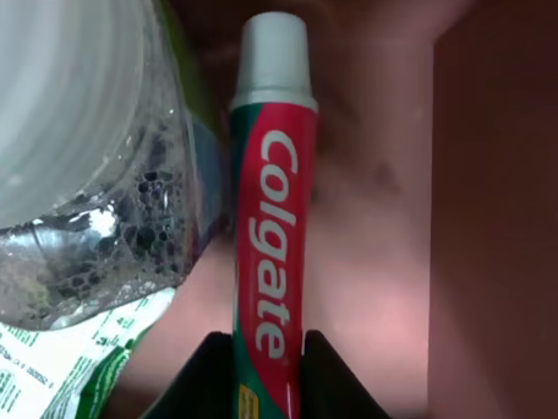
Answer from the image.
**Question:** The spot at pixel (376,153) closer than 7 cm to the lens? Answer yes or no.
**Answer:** no

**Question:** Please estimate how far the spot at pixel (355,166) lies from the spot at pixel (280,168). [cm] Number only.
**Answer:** 8.8

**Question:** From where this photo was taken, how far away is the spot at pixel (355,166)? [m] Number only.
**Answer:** 0.157

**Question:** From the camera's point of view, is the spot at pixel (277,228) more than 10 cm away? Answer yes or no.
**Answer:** no

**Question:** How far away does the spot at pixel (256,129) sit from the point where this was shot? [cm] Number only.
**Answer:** 7.4

